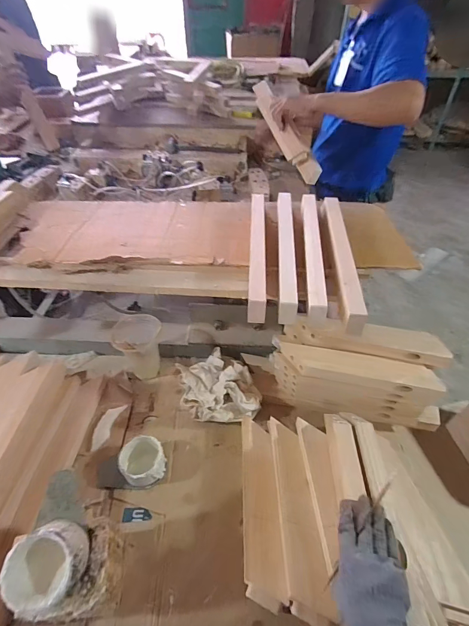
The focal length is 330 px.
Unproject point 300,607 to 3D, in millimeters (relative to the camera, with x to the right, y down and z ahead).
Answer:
(93, 413, 469)

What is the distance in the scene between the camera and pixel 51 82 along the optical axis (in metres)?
2.139

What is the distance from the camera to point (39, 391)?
0.632 meters

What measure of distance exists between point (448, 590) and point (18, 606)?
1.874ft

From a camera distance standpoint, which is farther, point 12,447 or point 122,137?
point 122,137

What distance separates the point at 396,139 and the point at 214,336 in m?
0.829

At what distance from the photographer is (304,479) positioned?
578 mm

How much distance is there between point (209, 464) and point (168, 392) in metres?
0.198

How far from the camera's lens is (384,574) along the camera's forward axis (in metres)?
0.383

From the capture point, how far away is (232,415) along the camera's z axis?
2.356 ft

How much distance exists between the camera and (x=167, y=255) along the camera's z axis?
742 mm

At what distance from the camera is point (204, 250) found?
2.508 feet

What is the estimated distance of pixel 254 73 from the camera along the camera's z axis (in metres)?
2.057

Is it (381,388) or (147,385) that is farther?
(147,385)

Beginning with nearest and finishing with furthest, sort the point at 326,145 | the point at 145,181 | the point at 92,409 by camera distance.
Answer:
1. the point at 92,409
2. the point at 326,145
3. the point at 145,181

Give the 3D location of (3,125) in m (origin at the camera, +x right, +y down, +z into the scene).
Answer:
(-1.196, -0.970, 1.735)

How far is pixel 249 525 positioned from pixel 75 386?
44.8 centimetres

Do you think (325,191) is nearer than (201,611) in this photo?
No

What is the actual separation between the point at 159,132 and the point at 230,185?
2.505ft

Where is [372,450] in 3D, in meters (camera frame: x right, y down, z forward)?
(0.218, 0.217, 0.529)

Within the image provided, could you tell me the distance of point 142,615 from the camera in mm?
517

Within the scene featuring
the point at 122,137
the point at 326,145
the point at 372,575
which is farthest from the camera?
the point at 122,137

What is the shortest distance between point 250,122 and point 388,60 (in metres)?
0.820
